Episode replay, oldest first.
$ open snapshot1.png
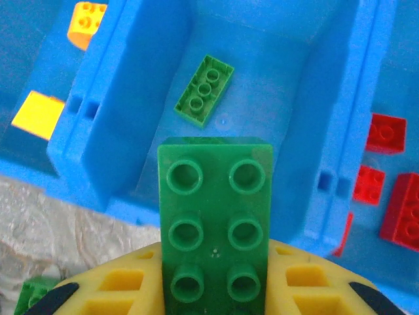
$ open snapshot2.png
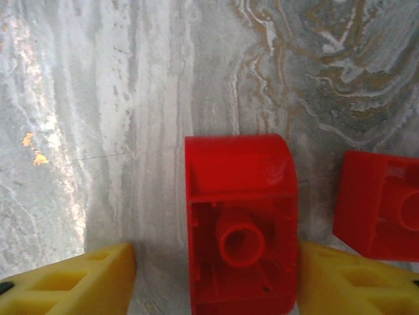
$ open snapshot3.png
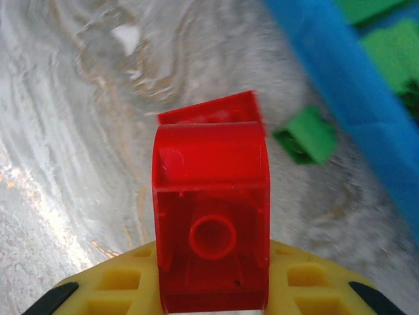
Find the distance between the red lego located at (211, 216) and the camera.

6.6 centimeters

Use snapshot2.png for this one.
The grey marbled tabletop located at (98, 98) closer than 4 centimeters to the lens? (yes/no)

no

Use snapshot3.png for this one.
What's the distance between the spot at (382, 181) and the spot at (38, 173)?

23.1 centimeters

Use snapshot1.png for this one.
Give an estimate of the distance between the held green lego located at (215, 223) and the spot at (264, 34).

25.5 centimeters

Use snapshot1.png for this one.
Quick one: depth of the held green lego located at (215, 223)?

7.4 centimeters

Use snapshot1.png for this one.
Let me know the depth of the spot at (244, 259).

7.5 centimeters

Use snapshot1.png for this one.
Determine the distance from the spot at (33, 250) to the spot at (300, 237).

25.3 centimeters

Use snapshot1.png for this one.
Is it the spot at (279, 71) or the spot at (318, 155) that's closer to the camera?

the spot at (318, 155)

